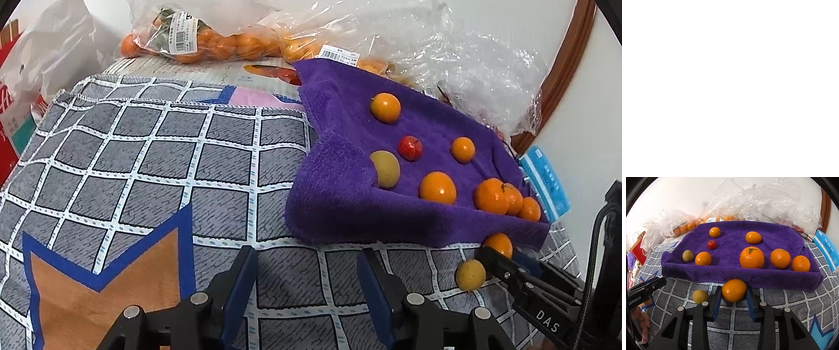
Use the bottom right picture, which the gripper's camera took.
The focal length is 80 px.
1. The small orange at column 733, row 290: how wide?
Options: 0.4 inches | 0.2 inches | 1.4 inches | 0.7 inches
1.4 inches
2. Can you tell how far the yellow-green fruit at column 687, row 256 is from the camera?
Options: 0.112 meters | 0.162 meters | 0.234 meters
0.162 meters
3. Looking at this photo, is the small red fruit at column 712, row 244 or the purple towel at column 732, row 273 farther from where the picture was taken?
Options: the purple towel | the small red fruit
the small red fruit
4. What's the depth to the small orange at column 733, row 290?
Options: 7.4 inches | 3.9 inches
3.9 inches
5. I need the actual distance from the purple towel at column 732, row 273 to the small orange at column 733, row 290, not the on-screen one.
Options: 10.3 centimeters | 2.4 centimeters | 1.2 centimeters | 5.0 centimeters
2.4 centimeters
